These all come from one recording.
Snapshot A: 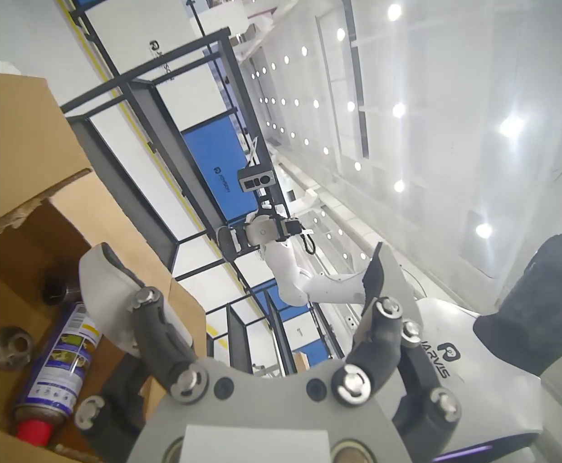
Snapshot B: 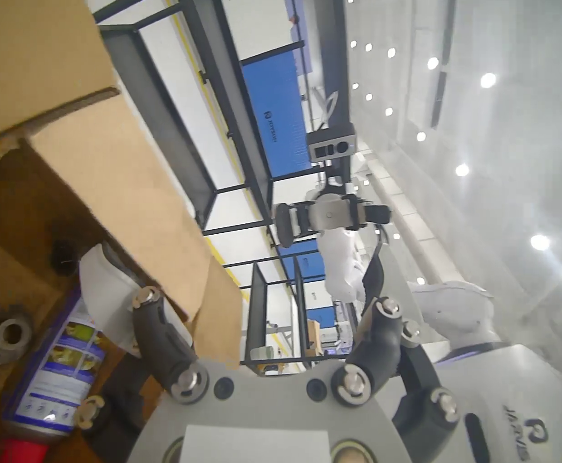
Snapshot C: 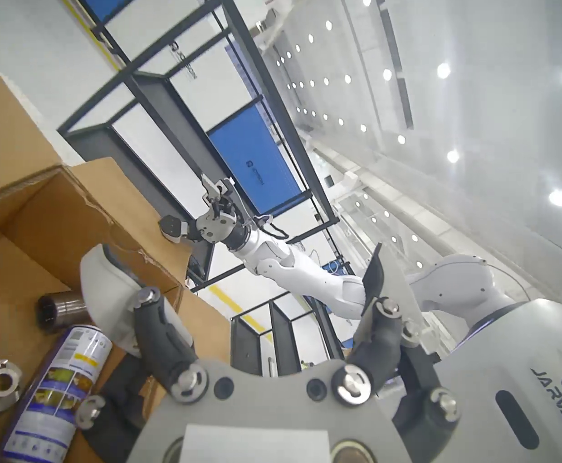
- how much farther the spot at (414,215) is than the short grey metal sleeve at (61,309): 17 ft
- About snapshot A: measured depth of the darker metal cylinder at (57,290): 1 ft
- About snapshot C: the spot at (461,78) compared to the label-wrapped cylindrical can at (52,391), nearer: the label-wrapped cylindrical can at (52,391)
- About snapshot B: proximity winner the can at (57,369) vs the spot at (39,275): the can at (57,369)
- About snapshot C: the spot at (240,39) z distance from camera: 2 ft
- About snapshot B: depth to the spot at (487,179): 13 ft
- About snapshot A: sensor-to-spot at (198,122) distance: 8 ft
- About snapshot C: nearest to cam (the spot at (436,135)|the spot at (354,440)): the spot at (354,440)
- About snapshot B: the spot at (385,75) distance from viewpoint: 17 ft
